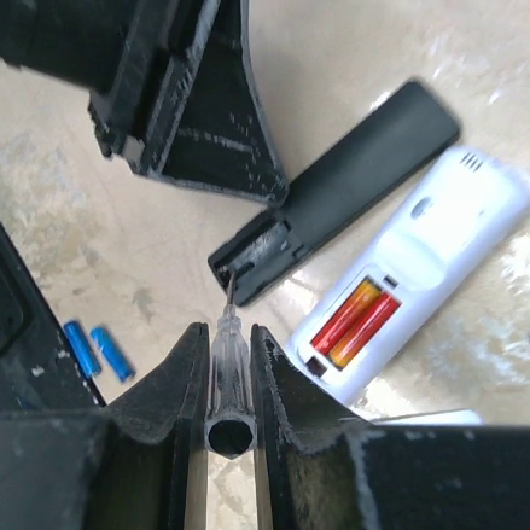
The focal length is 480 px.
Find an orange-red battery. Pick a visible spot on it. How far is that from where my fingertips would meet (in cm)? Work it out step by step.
Where the fingertips would meet: at (232, 335), depth ≈ 14.9 cm
Orange-red battery: at (386, 306), depth ≈ 22.4 cm
Forward = object depth - fingertip depth = 22.4 - 14.9 = 7.5 cm
Right of the fingertips ≈ 7.2 cm
Down from the fingertips ≈ -0.5 cm
Distance = √(forward² + right² + down²) = √(7.5² + 7.2² + (-0.5)²) = 10.4 cm
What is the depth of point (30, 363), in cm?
35.9
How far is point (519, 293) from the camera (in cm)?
21.6
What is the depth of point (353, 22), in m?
0.26
